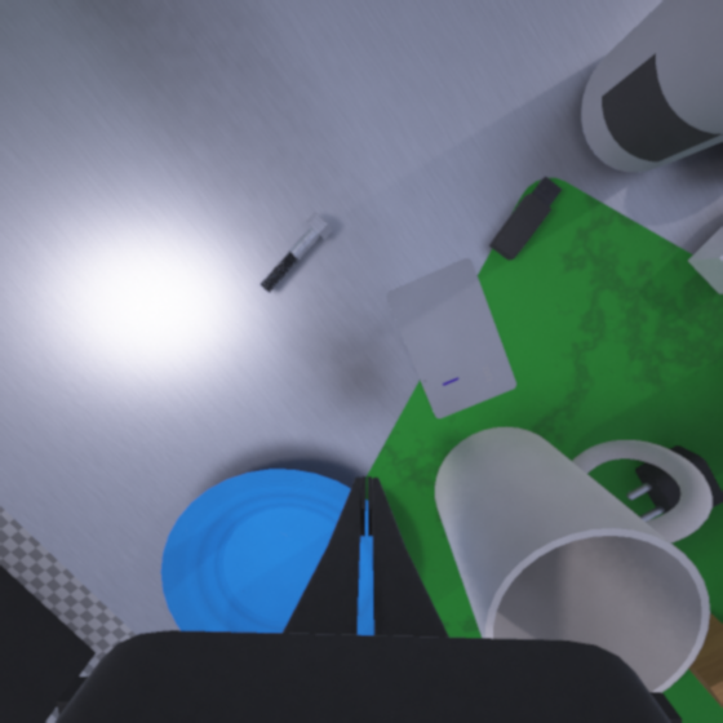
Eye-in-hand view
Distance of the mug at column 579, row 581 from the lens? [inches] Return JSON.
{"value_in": 8.1}

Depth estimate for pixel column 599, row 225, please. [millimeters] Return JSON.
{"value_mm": 213}

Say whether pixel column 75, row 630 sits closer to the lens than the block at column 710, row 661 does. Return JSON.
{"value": false}

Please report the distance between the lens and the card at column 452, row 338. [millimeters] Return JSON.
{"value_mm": 225}

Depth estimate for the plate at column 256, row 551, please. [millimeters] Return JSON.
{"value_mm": 250}

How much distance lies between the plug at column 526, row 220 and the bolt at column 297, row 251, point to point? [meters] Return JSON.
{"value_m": 0.127}

